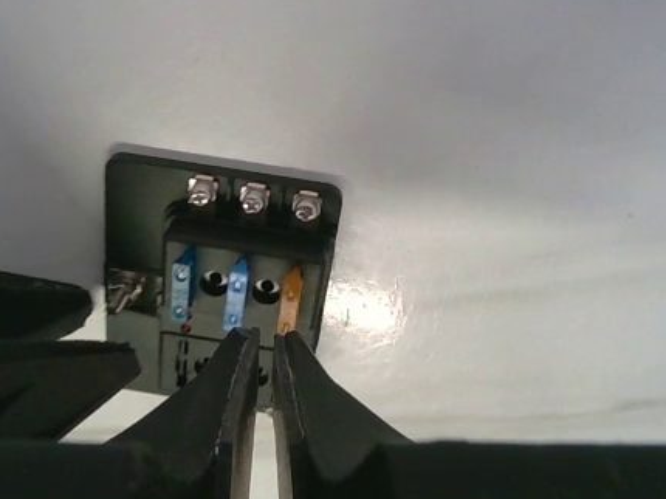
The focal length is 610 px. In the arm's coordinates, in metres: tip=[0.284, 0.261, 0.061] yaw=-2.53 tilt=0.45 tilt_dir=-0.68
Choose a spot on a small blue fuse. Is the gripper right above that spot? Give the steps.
Small blue fuse: at (183, 268)
Spot straight below the gripper: (269, 288)
Error right in the picture: about -0.023 m
Error up in the picture: about 0.007 m
Picture right, in the arm's axes = (cos(yaw), sin(yaw)) = (cos(-2.53), sin(-2.53)) = (-0.819, -0.574)
Picture up, in the arm's axes = (-sin(yaw), cos(yaw)) = (0.574, -0.819)
Move = error right * picture right + error up * picture up = -0.023 * (-0.819, -0.574) + 0.007 * (0.574, -0.819) = (0.023, 0.007) m
New position = tip + move = (0.284, 0.261) + (0.023, 0.007) = (0.307, 0.268) m
Length of the move = sqrt(0.023^2 + 0.007^2) = 0.024 m
Lined up (within 0.02 m)? 0.024 >= 0.02, so no
